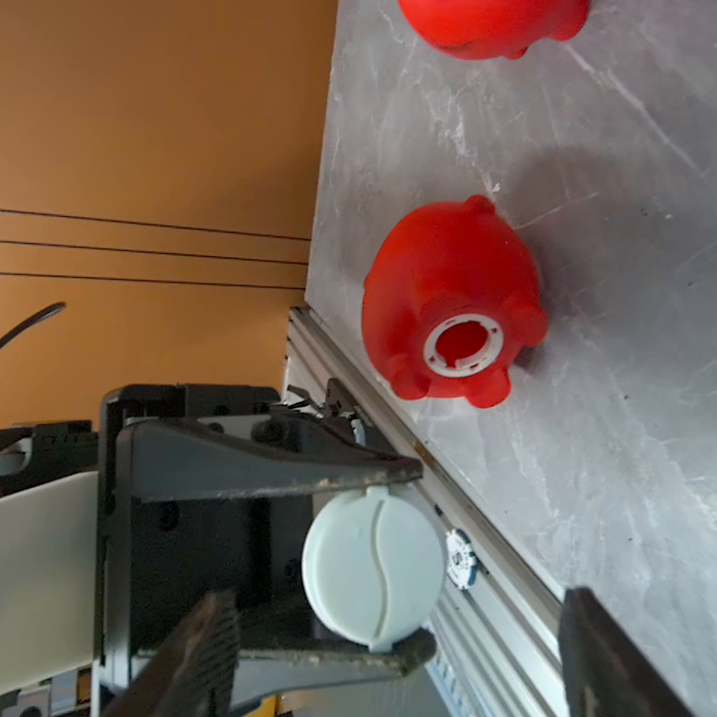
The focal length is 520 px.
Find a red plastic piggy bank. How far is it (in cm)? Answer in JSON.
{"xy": [451, 309], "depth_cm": 26.9}
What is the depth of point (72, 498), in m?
0.160
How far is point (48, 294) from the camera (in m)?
0.667
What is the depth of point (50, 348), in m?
0.689
